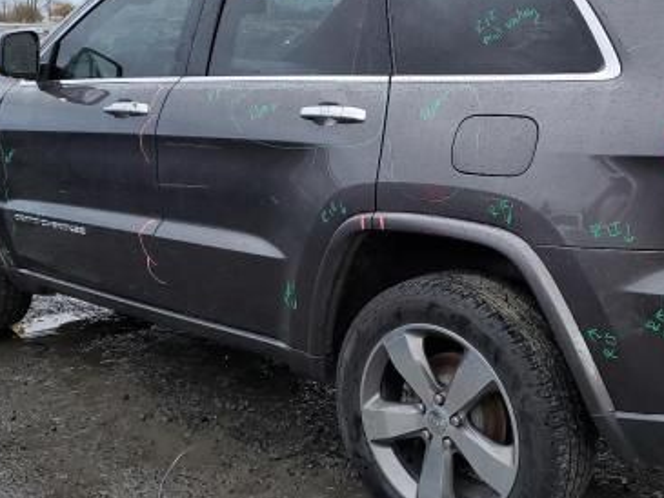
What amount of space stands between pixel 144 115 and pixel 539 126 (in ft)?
5.66

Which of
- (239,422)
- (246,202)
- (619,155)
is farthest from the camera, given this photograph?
(239,422)

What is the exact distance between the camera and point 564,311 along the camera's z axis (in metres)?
2.29

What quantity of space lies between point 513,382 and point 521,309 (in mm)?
198

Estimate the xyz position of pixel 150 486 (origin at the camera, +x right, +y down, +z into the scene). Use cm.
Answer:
(-62, 82, 323)

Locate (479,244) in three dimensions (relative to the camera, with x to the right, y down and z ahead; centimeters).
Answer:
(40, -1, 246)

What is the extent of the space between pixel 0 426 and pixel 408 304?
2032mm

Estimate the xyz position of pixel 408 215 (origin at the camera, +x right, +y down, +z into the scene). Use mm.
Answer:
(217, -96, 2570)

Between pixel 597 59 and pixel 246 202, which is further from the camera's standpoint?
pixel 246 202

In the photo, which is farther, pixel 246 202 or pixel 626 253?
pixel 246 202

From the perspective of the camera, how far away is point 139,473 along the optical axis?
10.9ft

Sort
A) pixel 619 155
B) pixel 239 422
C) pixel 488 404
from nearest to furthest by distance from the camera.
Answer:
pixel 619 155 < pixel 488 404 < pixel 239 422

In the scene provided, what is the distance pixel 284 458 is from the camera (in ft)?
11.1

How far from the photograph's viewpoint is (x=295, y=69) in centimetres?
306

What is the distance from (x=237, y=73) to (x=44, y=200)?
130cm

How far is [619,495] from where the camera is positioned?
3014 millimetres

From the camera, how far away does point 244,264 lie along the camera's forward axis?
3144mm

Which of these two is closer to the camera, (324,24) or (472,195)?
(472,195)

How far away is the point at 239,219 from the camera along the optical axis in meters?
3.15

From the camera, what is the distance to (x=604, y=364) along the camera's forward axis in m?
2.25

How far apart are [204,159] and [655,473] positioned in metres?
1.95

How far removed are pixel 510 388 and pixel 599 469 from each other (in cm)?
101

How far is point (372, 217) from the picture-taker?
267 cm
